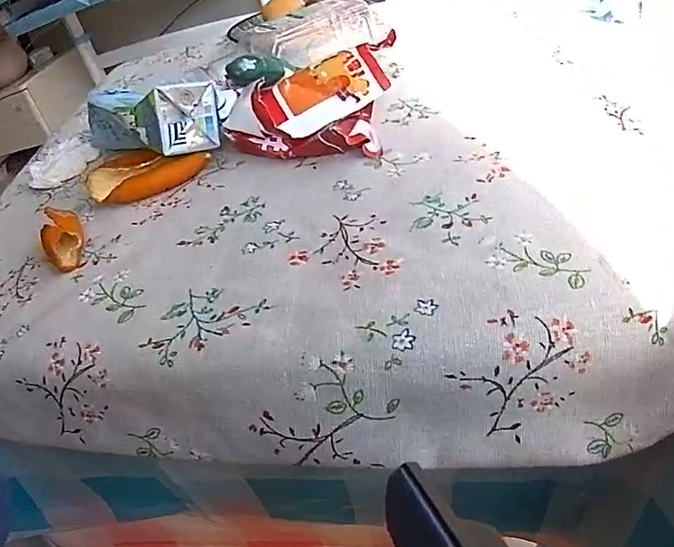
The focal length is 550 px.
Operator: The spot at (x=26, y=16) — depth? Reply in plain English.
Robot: Roughly 109.9 centimeters.
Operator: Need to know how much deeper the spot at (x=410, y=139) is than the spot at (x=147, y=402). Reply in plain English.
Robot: The spot at (x=410, y=139) is 10.3 centimeters farther back.
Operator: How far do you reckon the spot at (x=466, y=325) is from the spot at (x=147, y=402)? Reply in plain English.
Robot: About 13.6 centimeters apart.
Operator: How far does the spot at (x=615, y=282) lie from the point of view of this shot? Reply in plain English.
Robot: Maybe 19.9 centimeters.
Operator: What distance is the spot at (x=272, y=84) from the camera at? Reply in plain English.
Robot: It's 32.5 centimeters away.
